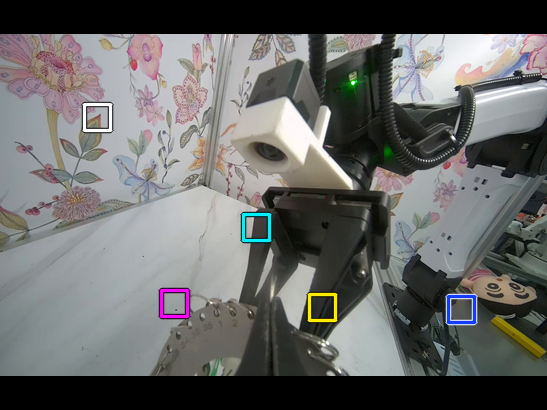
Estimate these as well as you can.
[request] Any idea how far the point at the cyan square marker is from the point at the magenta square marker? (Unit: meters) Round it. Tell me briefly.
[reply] I get 0.28 m.
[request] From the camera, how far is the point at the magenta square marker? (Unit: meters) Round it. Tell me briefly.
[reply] Close to 0.33 m.
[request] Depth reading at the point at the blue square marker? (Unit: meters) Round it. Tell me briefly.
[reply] Somewhere near 0.54 m.
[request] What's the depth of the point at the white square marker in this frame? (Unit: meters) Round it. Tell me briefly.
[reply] 0.43 m.
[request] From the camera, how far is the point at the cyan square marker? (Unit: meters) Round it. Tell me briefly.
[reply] 0.15 m from the camera.
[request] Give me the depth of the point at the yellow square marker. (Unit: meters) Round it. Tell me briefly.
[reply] About 0.10 m.
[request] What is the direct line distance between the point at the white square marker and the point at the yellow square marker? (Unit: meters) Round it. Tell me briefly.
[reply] 0.58 m or so.
